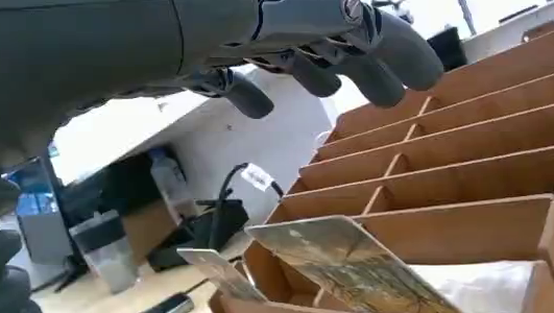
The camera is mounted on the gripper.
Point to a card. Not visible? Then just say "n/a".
(356, 270)

